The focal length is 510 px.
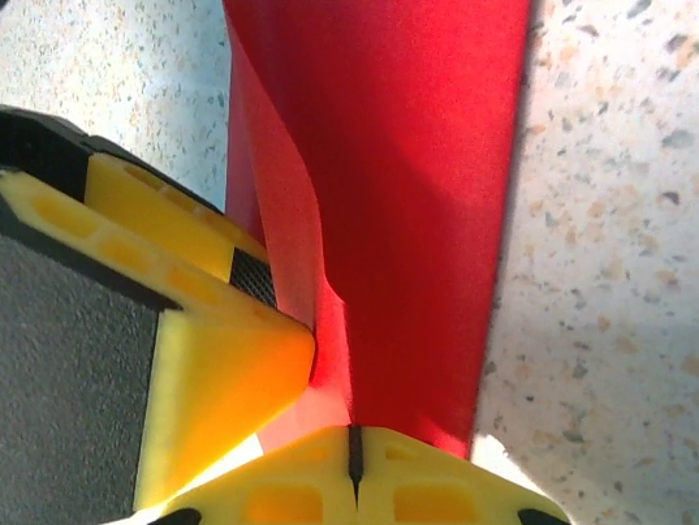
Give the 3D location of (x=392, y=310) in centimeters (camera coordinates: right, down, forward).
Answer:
(0.9, 1.0, 10.7)

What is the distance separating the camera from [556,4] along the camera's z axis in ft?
0.271

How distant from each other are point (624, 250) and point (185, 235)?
0.311 feet

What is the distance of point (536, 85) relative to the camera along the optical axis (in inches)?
3.39

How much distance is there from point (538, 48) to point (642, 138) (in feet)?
0.076

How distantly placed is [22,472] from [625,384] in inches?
3.66

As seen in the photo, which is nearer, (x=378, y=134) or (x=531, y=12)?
(x=531, y=12)

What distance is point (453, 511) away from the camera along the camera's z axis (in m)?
0.069

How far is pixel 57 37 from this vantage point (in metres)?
0.251

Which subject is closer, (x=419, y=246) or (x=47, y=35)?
(x=419, y=246)

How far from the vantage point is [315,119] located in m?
0.121

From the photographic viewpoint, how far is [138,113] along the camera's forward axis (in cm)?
19.4

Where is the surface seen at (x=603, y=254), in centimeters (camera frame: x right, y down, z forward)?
(4.1, -0.1, 8.1)

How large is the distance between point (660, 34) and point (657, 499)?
7.0 cm

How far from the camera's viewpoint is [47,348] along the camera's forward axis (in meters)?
0.070

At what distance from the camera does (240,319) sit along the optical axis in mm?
87

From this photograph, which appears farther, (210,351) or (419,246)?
(419,246)

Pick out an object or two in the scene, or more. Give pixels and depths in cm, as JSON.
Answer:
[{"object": "red paper", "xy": [414, 181], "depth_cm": 10.2}]
